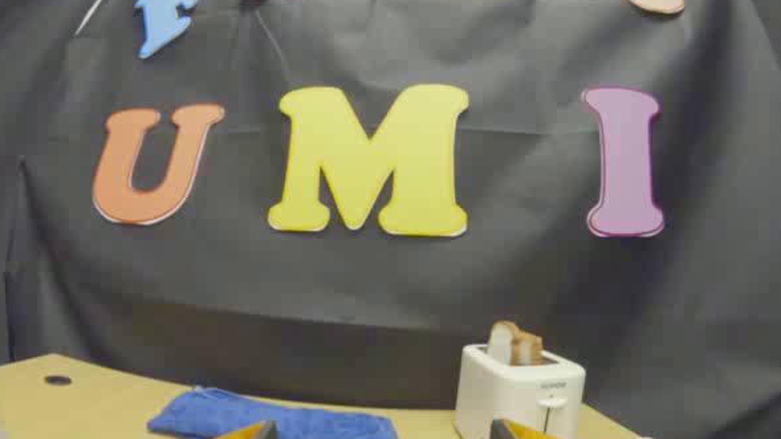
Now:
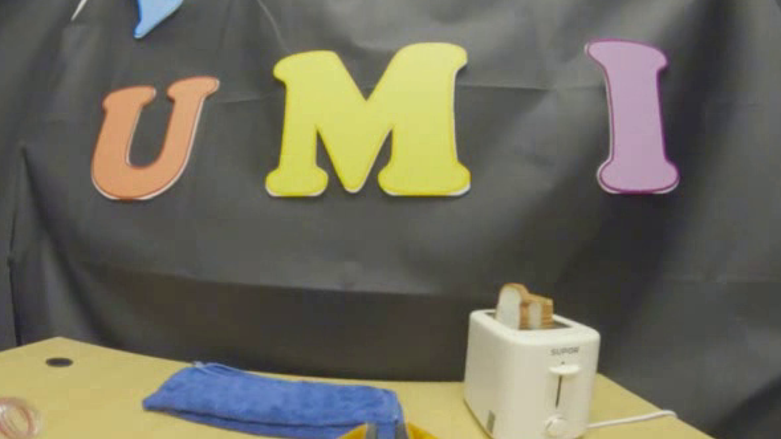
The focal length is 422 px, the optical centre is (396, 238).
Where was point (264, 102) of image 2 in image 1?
[268, 135]
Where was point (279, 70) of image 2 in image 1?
[284, 104]
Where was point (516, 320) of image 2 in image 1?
[507, 356]
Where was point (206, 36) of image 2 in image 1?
[212, 61]
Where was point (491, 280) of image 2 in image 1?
[483, 317]
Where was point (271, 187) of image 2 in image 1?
[273, 220]
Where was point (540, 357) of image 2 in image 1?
[530, 391]
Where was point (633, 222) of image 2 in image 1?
[619, 263]
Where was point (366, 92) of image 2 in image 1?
[370, 131]
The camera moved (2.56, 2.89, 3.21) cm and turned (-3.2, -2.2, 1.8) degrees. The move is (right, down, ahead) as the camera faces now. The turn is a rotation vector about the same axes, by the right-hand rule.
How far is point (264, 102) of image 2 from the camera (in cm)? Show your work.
Match in image 1: (268, 135)
Lens distortion: too large to triangulate
Depth by eye ≈ 75.4 cm
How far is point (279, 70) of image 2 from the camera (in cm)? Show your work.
Match in image 1: (284, 104)
Lens distortion: too large to triangulate
Depth by eye ≈ 74.5 cm
